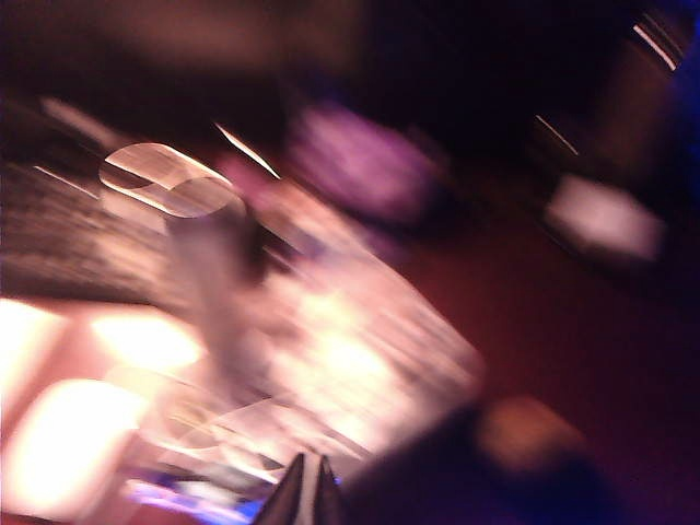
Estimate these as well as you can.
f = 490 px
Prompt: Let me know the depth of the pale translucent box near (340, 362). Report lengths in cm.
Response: 39.3

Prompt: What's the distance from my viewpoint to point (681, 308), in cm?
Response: 51.4

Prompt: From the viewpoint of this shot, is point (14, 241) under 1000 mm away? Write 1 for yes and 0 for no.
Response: 1

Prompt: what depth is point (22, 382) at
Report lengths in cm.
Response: 46.7

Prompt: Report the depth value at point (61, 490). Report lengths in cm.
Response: 39.0

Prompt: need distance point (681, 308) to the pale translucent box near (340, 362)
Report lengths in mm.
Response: 369

